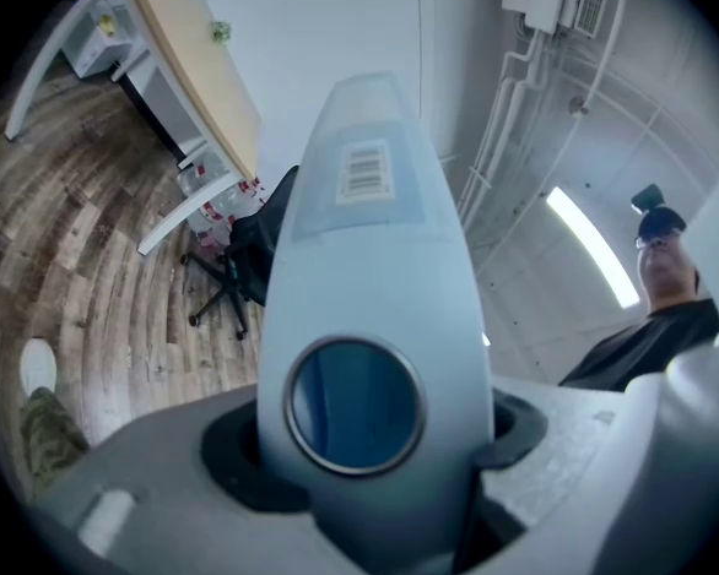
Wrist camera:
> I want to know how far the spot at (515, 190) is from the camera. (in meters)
2.33 m
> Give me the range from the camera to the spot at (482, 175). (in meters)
1.97 m
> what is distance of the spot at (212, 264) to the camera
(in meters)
1.39 m
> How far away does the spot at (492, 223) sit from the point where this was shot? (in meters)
3.24 m
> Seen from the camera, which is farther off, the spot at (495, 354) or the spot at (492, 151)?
the spot at (495, 354)
